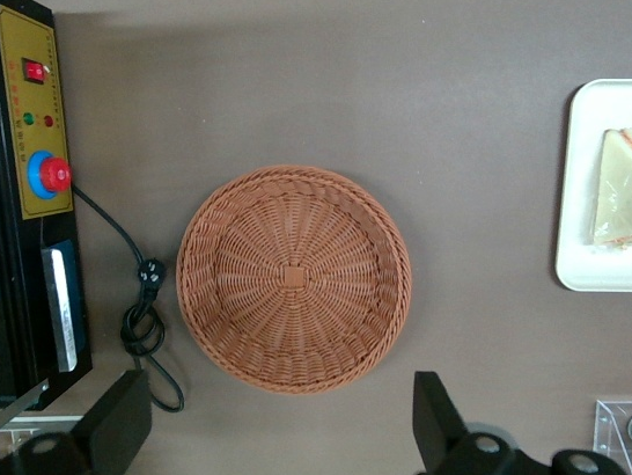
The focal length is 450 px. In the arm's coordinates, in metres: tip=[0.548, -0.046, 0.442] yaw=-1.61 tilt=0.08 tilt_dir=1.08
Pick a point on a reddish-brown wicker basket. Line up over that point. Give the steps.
Reddish-brown wicker basket: at (294, 277)
Going straight down, the gripper lands at: (330, 230)
Gap right in the image ≈ -0.048 m
Gap up in the image ≈ -0.062 m
Image right, in the arm's axes = (cos(yaw), sin(yaw)) = (cos(-1.61), sin(-1.61)) = (-0.039, -0.999)
Image up, in the arm's axes = (-sin(yaw), cos(yaw)) = (0.999, -0.039)
Move = gap right × image right + gap up × image up = -0.048 × (-0.039, -0.999) + (-0.062) × (0.999, -0.039) = (-0.060, 0.050) m
New position = tip + move = (0.548, -0.046) + (-0.060, 0.050) = (0.488, 0.004) m
Distance to move = √((-0.060)² + 0.050²) = 0.078 m
Already lined up (within 0.02 m)? 0.078 ≥ 0.02, so no
